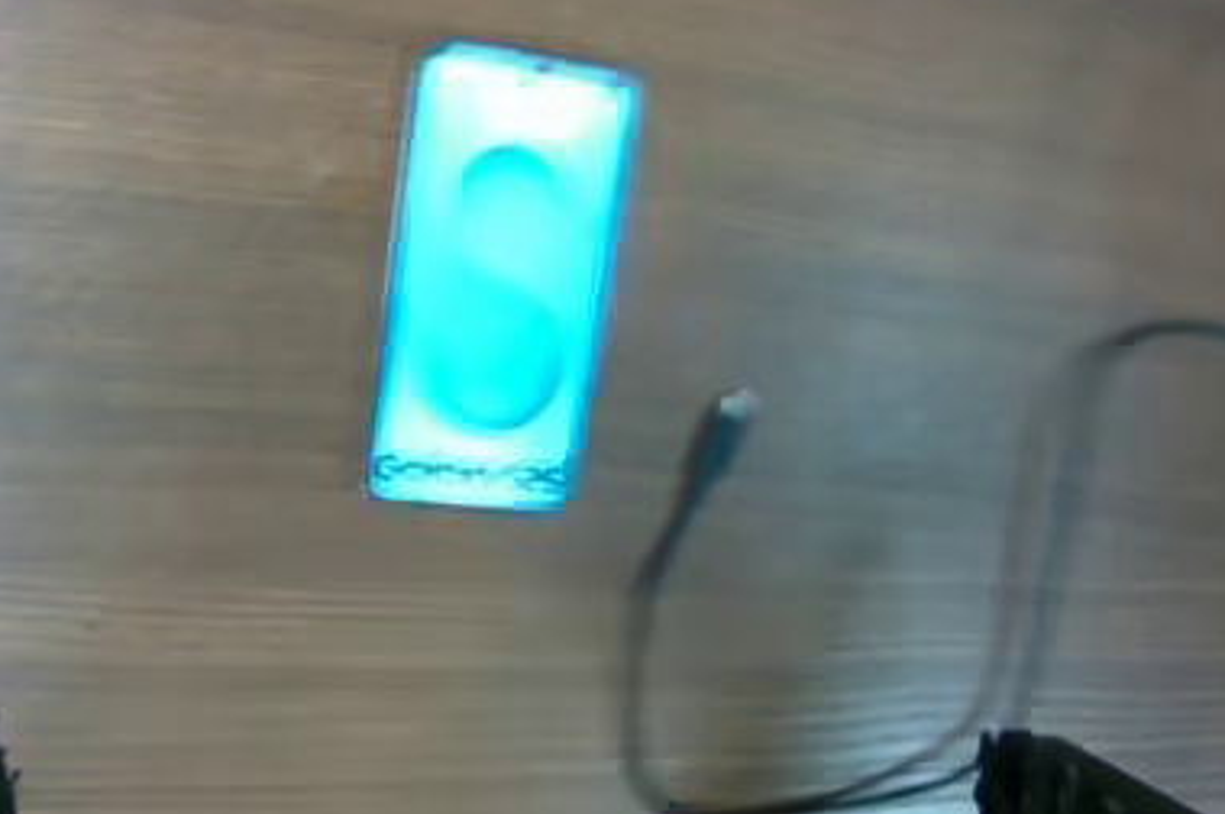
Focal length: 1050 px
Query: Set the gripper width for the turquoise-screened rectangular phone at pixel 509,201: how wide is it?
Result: Approximately 73mm.
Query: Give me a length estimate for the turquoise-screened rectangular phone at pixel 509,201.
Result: Approximately 148mm.
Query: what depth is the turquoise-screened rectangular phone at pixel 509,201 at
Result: Approximately 337mm.
